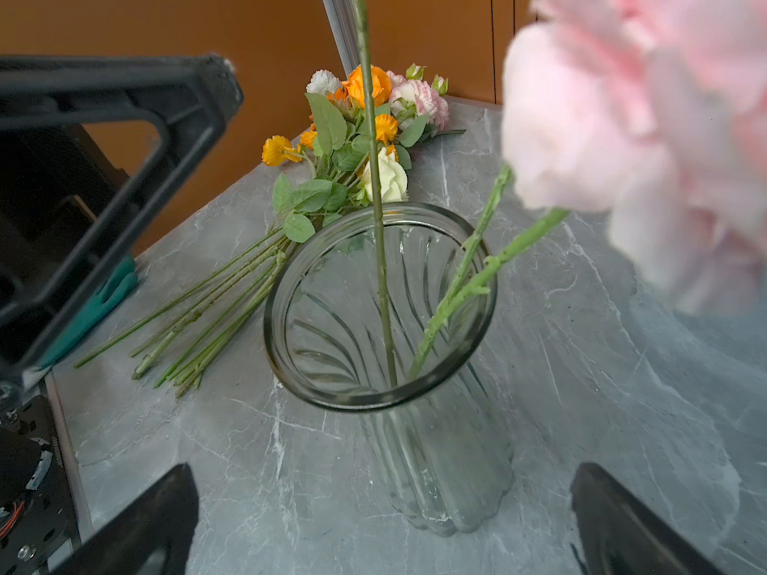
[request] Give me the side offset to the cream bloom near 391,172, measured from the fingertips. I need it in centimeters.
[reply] 0.4 cm right.
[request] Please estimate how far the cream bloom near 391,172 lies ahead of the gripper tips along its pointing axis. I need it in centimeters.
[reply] About 43.3 cm.
